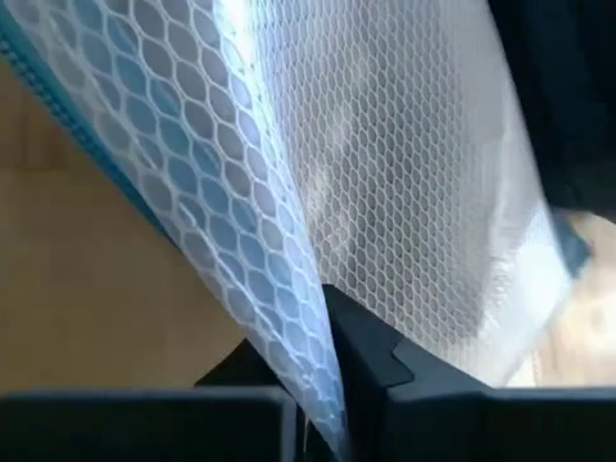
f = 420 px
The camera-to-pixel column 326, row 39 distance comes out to 134 mm.
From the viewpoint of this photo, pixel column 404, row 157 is 152 mm away.
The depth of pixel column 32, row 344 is 92 mm.
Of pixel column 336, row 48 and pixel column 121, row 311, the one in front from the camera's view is pixel column 121, row 311.
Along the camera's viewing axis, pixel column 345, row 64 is 139 mm out.
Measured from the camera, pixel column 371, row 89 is 145 mm away.
